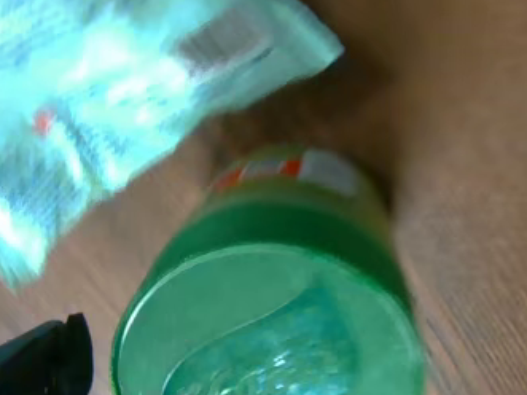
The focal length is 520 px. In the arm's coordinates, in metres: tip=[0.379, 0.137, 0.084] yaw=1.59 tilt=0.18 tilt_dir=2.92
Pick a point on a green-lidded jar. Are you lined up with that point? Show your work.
Green-lidded jar: at (266, 335)
Where the gripper would land: (330, 331)
Error right in the image: about -0.012 m
Error up in the image: about -0.001 m
Image right, in the arm's axes = (cos(yaw), sin(yaw)) = (cos(1.59), sin(1.59)) = (-0.019, 1.000)
Image up, in the arm's axes = (-sin(yaw), cos(yaw)) = (-1.000, -0.019)
Move = error right * image right + error up * image up = -0.012 * (-0.019, 1.000) + (-0.001) * (-1.000, -0.019) = (0.001, -0.012) m
Goal = tip + move = (0.379, 0.137) + (0.001, -0.012) = (0.380, 0.125) m
Length of the move = sqrt(0.001^2 + (-0.012)^2) = 0.012 m
Lined up (within 0.02 m)? 0.012 < 0.02, so yes
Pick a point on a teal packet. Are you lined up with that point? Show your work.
Teal packet: at (67, 70)
Where the gripper would land: (330, 331)
Error right in the image: about -0.068 m
Error up in the image: about 0.047 m
Image right, in the arm's axes = (cos(yaw), sin(yaw)) = (cos(1.59), sin(1.59)) = (-0.019, 1.000)
Image up, in the arm's axes = (-sin(yaw), cos(yaw)) = (-1.000, -0.019)
Move = error right * image right + error up * image up = -0.068 * (-0.019, 1.000) + 0.047 * (-1.000, -0.019) = (-0.046, -0.069) m
Goal = tip + move = (0.379, 0.137) + (-0.046, -0.069) = (0.333, 0.068) m
Length of the move = sqrt((-0.046)^2 + (-0.069)^2) = 0.083 m
Lined up (within 0.02 m)? 0.083 >= 0.02, so no
